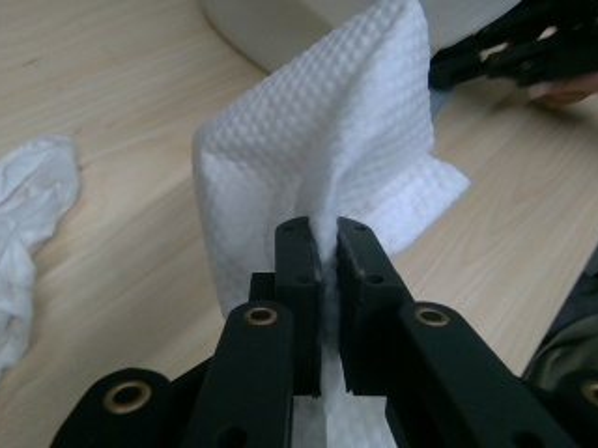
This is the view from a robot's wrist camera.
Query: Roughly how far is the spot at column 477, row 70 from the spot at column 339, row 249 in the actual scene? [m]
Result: Roughly 0.268 m
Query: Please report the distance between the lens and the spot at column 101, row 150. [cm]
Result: Roughly 23.2 cm
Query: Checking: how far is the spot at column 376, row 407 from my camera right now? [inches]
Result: Roughly 3.5 in
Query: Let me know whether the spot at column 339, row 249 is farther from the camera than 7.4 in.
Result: No
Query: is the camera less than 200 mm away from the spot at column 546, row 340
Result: No
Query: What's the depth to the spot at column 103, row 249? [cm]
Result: Roughly 20.9 cm
